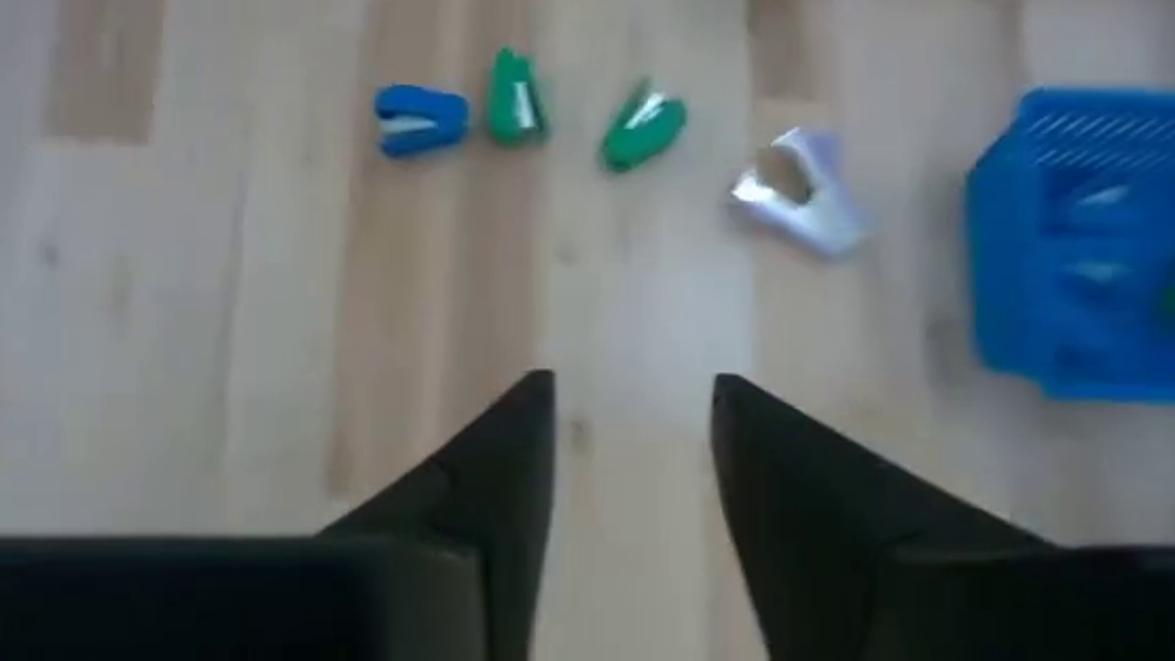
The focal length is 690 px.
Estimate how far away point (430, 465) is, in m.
0.07
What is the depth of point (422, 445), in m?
0.28
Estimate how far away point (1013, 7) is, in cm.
32.2
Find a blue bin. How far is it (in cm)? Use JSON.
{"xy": [1108, 183], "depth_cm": 30.0}
